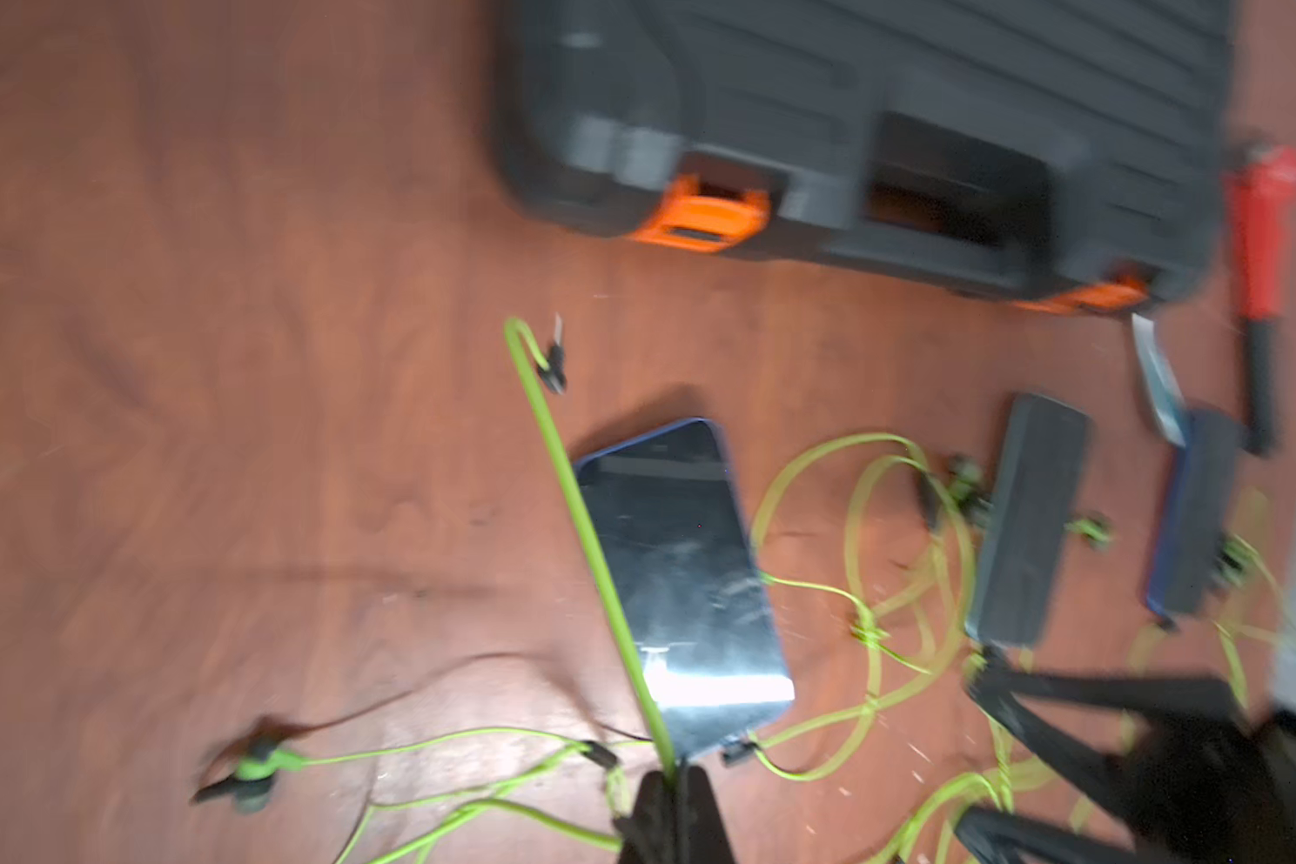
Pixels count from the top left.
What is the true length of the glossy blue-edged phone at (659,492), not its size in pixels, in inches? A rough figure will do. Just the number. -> 6
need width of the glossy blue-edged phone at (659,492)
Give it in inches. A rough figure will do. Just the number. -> 3
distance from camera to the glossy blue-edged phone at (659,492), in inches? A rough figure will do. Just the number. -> 10
